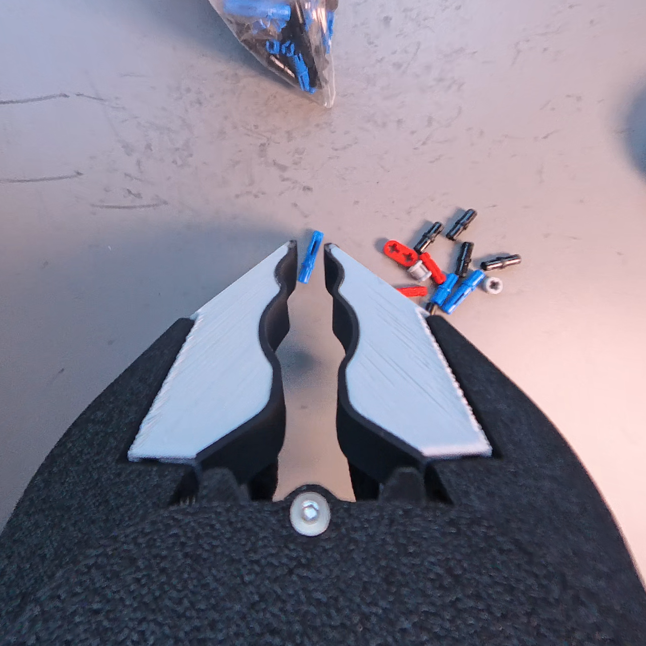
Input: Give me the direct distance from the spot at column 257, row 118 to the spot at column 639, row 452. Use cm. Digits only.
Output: 23.0
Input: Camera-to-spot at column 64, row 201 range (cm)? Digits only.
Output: 15.3
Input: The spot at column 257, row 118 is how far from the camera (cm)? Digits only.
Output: 15.4
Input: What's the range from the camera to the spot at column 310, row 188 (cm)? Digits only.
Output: 15.8
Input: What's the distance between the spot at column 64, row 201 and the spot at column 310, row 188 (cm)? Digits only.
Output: 11.1
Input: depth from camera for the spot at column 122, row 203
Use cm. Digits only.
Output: 15.4
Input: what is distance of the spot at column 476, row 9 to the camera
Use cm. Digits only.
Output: 15.5
